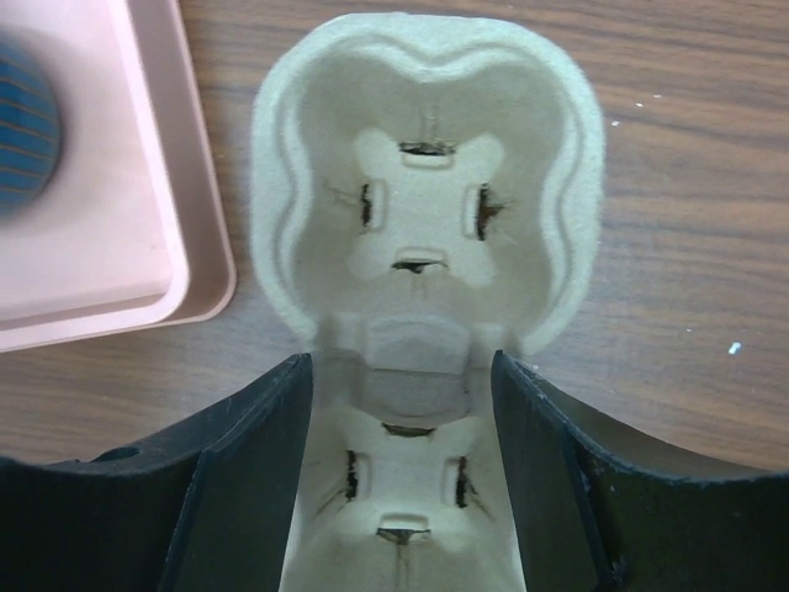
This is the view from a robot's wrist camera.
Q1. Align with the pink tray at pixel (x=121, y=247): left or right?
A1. left

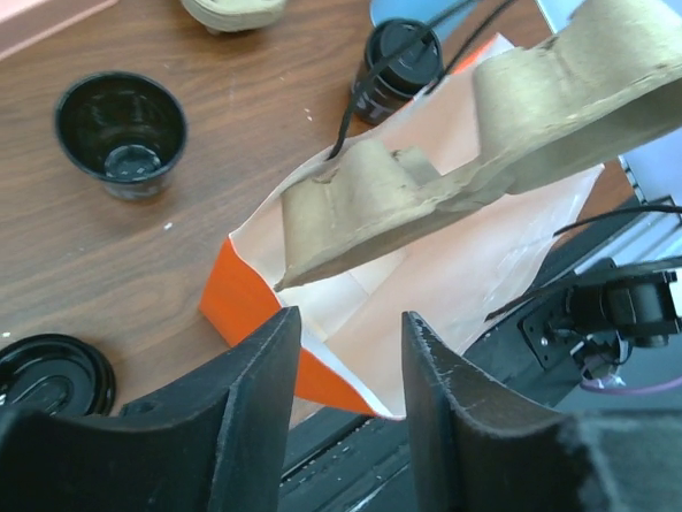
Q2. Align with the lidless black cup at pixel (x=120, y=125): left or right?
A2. left

